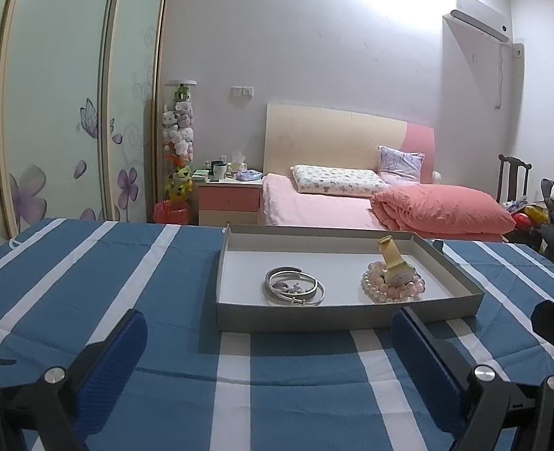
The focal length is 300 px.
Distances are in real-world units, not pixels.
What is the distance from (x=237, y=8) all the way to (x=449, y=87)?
2.00 meters

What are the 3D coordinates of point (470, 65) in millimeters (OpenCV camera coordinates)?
(1914, -1579, 2143)

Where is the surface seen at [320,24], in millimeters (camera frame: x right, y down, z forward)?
(365, -1626, 1990)

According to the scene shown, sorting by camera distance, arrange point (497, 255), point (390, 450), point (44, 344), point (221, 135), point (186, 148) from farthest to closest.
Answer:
point (221, 135)
point (186, 148)
point (497, 255)
point (44, 344)
point (390, 450)

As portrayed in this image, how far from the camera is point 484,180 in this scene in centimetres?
254.4

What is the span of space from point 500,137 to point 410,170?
4.589 feet

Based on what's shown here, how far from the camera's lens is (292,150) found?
227.4cm

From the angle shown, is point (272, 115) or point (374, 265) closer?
point (374, 265)

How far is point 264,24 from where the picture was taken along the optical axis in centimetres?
196.7

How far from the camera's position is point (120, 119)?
1.53 m

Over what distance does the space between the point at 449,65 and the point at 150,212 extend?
3.01 metres

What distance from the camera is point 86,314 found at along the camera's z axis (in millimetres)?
267

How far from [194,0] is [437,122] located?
2.36 meters

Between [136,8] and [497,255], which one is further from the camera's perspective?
[136,8]

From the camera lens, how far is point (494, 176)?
254.2 centimetres

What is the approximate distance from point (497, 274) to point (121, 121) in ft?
6.22

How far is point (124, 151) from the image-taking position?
5.443ft

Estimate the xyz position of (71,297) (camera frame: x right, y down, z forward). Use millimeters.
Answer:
(-246, 86, 287)

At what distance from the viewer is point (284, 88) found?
2.17 m

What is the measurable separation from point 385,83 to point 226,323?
251.1 centimetres

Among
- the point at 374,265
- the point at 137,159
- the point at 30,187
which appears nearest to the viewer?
the point at 374,265

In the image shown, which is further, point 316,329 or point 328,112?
point 328,112

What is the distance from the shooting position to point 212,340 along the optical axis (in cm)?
26.6
